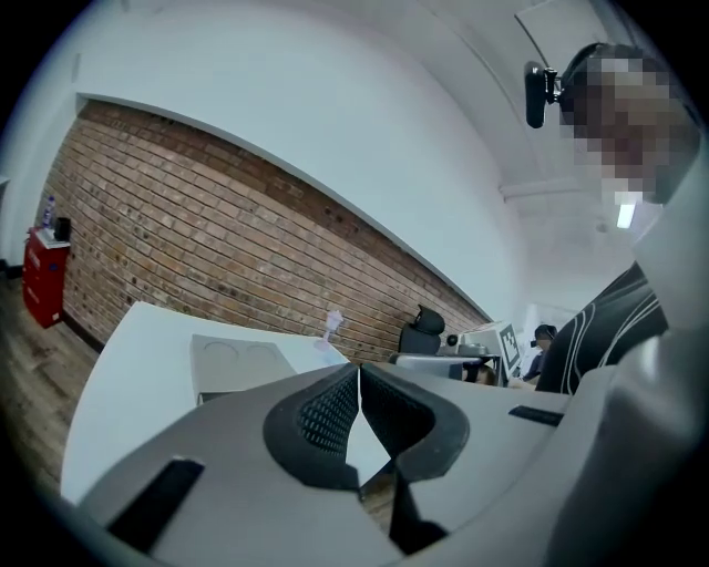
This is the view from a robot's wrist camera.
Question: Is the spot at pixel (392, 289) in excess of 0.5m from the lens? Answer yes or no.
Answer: yes

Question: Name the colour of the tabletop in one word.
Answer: White

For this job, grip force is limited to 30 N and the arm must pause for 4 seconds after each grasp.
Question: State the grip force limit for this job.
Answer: The grip force limit is 30 N.

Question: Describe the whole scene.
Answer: A wide, tilted view shows a gripper with two dark, textured fingers in front of a white table, with a brick wall behind it. A red cabinet stands at the left, while a person with a blurred face leans in at the right. Further back on the right are a black chair, a screen and another person.

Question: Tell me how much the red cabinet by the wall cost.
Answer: I can't tell what the red cabinet cost from a photo.

